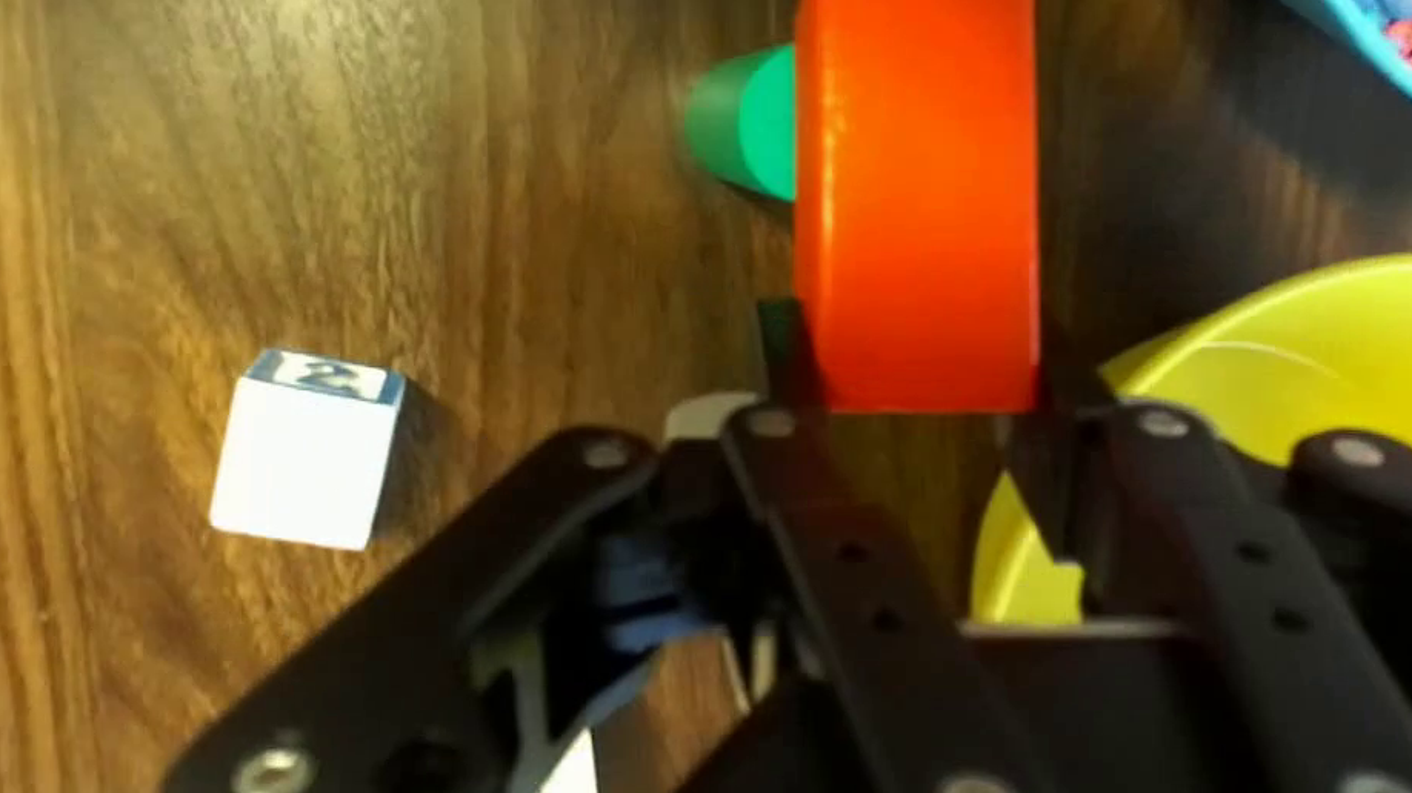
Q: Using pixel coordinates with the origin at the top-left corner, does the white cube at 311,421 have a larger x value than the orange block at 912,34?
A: no
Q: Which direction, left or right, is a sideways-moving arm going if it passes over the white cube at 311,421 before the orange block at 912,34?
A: right
